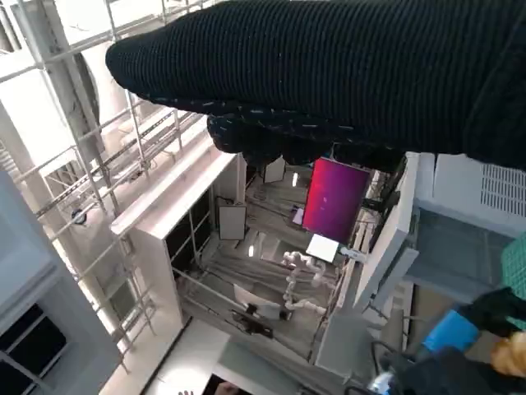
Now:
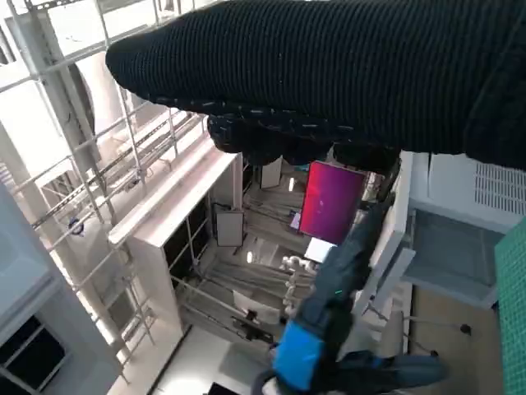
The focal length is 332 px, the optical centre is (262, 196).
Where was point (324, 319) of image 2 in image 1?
moved
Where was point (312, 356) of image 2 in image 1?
moved
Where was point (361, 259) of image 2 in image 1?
moved
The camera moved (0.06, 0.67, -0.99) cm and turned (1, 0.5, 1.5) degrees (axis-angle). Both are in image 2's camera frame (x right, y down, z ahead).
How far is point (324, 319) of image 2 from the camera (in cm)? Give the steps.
Same point in image 1: it moved, so can't triangulate
Depth ≈ 25.0 cm
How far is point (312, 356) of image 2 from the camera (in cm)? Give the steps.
Same point in image 1: it moved, so can't triangulate
Depth ≈ 23.9 cm
